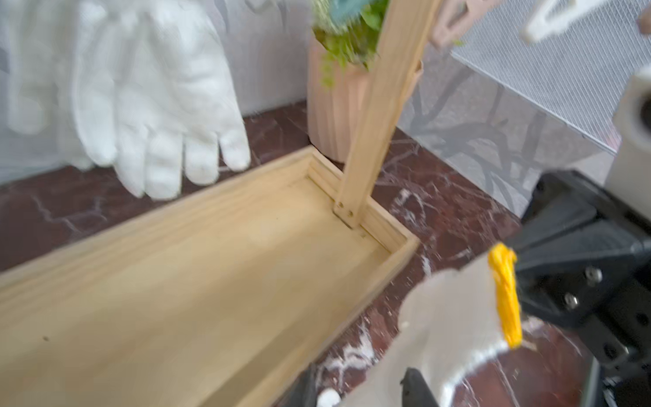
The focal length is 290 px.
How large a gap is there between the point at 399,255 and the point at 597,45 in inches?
18.95

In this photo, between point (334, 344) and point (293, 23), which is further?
point (293, 23)

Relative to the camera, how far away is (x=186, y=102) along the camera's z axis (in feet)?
0.831

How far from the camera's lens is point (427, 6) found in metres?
0.270

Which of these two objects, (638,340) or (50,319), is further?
(50,319)

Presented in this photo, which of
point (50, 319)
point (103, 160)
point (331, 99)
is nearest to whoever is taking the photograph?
point (103, 160)

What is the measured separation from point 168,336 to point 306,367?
0.483 ft

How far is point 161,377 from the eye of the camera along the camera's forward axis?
29.8 centimetres

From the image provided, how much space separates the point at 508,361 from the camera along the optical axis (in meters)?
0.369

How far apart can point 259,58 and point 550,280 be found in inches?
24.11

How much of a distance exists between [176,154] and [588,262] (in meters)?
0.304

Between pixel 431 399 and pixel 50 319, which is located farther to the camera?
pixel 50 319

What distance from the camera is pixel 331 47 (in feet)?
1.345

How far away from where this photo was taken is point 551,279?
0.160m

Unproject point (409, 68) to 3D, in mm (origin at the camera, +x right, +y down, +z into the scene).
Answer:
(88, -130, 304)

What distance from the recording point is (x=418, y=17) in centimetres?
27.9

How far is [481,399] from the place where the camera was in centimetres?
33.2

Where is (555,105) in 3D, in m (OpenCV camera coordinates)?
(0.444, -0.177, 0.529)

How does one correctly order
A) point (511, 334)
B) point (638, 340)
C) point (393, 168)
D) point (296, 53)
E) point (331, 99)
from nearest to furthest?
1. point (511, 334)
2. point (638, 340)
3. point (331, 99)
4. point (393, 168)
5. point (296, 53)

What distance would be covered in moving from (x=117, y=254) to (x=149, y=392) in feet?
0.468

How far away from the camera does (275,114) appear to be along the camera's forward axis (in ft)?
2.127

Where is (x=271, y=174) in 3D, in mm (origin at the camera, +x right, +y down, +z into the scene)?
(-78, -40, 459)

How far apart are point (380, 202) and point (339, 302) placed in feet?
0.694
